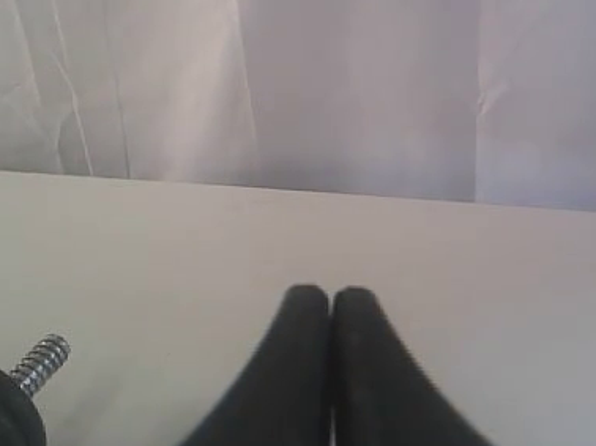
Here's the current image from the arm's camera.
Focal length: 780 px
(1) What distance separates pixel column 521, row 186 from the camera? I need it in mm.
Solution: 801 millimeters, roughly.
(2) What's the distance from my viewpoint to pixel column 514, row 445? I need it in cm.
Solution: Pixel column 514, row 445 sits about 56.0 centimeters away.
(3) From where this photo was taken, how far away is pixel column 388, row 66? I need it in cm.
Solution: Approximately 75.2 centimeters.
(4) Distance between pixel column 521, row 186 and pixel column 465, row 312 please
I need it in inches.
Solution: Roughly 7.6 inches.
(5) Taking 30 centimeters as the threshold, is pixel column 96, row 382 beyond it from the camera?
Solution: yep
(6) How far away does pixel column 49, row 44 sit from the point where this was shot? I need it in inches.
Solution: Looks like 32.2 inches.
